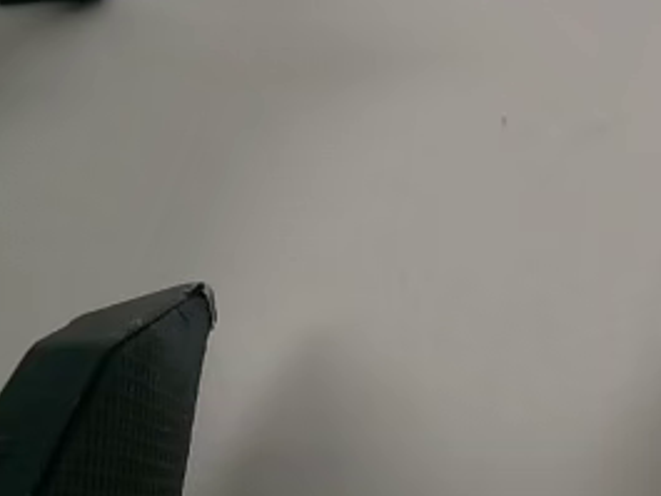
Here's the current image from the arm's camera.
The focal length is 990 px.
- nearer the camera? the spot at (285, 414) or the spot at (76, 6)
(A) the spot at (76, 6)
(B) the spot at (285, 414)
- B
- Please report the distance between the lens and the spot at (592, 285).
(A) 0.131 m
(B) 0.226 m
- A
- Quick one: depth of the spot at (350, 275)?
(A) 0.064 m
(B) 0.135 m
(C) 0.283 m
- B
